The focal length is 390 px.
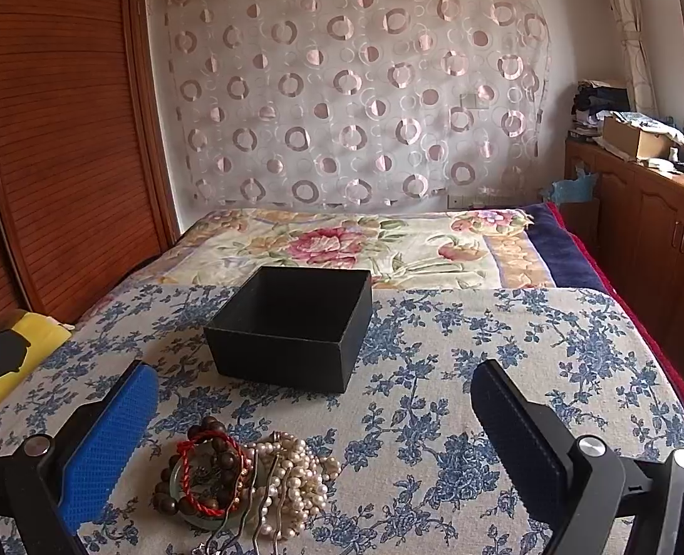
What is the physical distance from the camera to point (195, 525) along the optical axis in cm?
20.5

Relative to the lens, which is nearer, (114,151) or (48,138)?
(48,138)

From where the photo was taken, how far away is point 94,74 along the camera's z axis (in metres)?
0.94

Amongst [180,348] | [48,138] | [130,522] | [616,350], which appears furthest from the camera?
[48,138]

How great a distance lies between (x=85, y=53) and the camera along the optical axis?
34.38 inches

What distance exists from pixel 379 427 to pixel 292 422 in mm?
69

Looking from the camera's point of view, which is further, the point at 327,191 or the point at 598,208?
the point at 327,191

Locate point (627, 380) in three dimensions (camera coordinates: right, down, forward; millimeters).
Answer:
(264, 98, 274)

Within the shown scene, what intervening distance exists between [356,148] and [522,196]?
40.12 inches

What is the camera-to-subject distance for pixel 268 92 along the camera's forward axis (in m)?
2.00

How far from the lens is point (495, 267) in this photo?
1070 mm

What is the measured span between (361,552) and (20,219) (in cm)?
104.2

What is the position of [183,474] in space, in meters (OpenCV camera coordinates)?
(-0.104, 0.135, 0.221)

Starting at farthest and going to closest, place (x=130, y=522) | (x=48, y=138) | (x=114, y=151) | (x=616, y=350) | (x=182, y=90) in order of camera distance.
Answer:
(x=182, y=90) → (x=114, y=151) → (x=48, y=138) → (x=616, y=350) → (x=130, y=522)

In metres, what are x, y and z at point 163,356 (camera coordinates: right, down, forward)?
(-0.189, 0.088, 0.377)

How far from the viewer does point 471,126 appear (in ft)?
6.39

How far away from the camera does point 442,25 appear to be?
1.71 m

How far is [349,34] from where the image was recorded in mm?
1798

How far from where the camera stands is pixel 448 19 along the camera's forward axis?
5.530 ft

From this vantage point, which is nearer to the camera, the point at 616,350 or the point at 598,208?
the point at 616,350

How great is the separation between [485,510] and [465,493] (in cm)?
1.9

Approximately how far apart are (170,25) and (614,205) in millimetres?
2649

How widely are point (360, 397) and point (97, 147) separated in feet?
3.90
